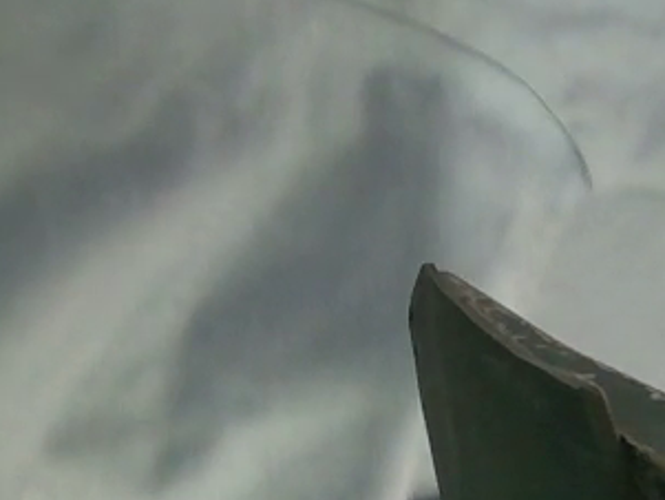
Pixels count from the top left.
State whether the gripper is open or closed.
Can't tell from this view.
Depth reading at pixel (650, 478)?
8.0 cm
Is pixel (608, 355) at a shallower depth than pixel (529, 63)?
No
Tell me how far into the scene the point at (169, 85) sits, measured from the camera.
16.7 cm
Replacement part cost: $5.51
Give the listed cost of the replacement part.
The replacement part costs $5.51.
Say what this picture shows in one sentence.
A dark, worn-edged piece, probably part of the gripper, juts in from the lower right in front of a blurry, pale grey surface with soft shadows.
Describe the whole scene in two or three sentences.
A blurry, pale grey-white surface with broad, soft shadows fills most of the view, and a thin dark curved line crosses its upper right. At the lower right is a dark, pointed piece with a scuffed edge, which is probably part of the gripper.
